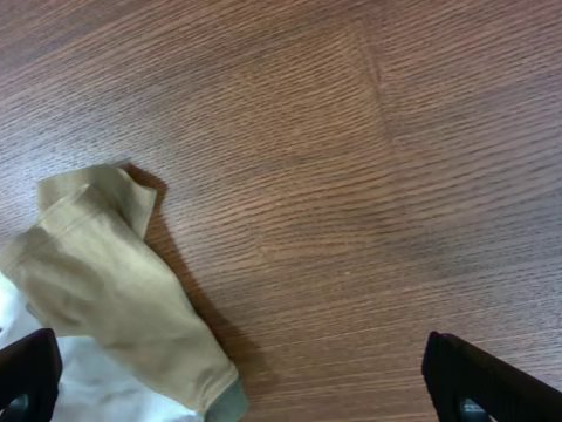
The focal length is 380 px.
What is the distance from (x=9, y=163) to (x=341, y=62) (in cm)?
19.5

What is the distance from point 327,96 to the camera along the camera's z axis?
18.2 cm

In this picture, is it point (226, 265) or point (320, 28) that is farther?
point (226, 265)

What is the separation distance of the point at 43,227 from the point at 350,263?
165 mm

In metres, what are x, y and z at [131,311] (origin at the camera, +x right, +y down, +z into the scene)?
(-0.080, 0.053, 0.196)

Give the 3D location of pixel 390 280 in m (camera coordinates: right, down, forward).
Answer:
(0.054, 0.034, 0.192)

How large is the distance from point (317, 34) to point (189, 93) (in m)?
0.069

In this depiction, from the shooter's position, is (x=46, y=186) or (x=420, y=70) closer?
(x=420, y=70)

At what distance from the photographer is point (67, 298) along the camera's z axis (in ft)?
0.656

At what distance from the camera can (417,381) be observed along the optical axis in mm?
199

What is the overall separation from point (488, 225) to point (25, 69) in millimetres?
255

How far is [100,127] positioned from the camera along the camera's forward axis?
0.200m

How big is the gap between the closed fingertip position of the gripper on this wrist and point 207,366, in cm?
11.0

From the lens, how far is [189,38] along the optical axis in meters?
0.186

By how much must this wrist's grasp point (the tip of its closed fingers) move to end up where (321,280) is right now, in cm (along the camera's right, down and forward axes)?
(2.8, 0.1, 10.2)

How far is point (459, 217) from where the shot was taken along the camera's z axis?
0.184 metres

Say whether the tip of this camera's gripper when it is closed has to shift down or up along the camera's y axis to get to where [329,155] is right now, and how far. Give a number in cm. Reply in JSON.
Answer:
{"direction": "up", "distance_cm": 6.2}

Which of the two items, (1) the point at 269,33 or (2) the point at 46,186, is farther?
(2) the point at 46,186

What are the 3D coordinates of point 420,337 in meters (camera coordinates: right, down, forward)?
(0.069, 0.063, 0.195)

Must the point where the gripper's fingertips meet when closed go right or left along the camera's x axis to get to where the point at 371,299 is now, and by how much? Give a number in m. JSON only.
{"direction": "right", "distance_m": 0.053}

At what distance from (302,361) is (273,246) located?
0.065 meters

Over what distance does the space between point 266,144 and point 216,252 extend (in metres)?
0.063

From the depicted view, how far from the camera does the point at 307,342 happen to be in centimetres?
20.4

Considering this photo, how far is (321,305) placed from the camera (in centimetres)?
19.9

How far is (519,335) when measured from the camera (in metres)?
0.189
